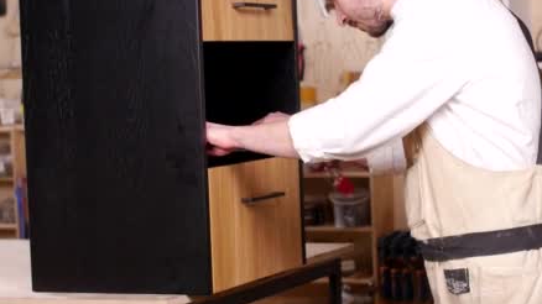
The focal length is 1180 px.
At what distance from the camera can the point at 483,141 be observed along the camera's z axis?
2.41m

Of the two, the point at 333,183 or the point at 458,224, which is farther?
the point at 333,183

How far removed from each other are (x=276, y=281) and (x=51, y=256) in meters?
0.60

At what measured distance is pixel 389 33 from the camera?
2.58 meters

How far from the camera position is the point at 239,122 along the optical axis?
321 cm

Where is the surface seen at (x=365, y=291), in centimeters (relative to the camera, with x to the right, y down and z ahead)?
(43, 63, 536)

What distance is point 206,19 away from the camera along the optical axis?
2.57 m

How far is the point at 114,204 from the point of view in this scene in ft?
8.64

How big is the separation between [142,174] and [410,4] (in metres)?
0.69

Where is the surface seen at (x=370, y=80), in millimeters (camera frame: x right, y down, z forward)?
(199, -142, 2349)

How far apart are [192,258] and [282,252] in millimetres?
422

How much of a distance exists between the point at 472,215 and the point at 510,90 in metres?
0.27

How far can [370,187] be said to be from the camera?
5.16 metres

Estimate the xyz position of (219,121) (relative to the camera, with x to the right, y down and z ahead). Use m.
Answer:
(-0.14, -0.08, 3.17)

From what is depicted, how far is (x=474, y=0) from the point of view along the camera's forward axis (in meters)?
2.43

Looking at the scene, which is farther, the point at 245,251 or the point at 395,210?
the point at 395,210

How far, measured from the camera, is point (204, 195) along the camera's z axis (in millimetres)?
2551

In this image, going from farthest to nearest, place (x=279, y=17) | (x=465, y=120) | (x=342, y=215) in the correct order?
(x=342, y=215) → (x=279, y=17) → (x=465, y=120)

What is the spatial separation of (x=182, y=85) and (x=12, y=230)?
3.72m

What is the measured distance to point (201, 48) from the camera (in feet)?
8.31

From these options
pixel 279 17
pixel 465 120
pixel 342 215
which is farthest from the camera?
pixel 342 215

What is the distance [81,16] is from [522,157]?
1.01m

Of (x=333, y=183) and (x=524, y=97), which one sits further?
(x=333, y=183)
